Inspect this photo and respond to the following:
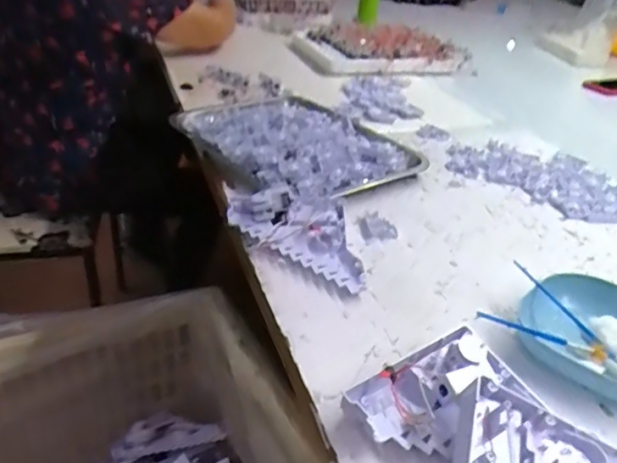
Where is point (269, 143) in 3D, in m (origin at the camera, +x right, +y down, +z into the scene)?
(-0.055, -0.123, 0.807)

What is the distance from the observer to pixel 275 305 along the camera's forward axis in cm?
54.7

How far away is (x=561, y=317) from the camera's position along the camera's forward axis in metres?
0.535

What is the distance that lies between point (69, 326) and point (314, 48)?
0.832m

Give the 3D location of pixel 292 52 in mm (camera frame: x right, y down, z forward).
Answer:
(-38, -438, 1408)

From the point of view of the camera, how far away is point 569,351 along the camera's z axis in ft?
1.596

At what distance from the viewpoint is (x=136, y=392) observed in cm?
110.6

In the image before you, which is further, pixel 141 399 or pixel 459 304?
pixel 141 399

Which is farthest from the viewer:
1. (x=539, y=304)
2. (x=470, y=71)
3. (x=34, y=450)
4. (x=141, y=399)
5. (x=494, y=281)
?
(x=470, y=71)

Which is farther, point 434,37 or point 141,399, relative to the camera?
point 434,37

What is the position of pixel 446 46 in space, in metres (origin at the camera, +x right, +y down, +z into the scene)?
(0.333, -0.448, 1.387)

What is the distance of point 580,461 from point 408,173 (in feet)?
1.537

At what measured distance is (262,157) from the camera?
775 mm

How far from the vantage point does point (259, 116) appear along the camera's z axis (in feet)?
2.992

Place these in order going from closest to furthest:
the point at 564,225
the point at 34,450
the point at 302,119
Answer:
1. the point at 564,225
2. the point at 302,119
3. the point at 34,450

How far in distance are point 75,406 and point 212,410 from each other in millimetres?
248

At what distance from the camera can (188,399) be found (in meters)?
1.098

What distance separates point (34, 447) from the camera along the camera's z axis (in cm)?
100.8

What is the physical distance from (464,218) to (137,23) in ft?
2.628

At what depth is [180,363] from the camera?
109.8 cm

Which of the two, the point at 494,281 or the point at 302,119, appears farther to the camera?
the point at 302,119

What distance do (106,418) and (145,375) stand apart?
0.392ft

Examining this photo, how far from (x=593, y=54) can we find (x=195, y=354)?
1.278 meters
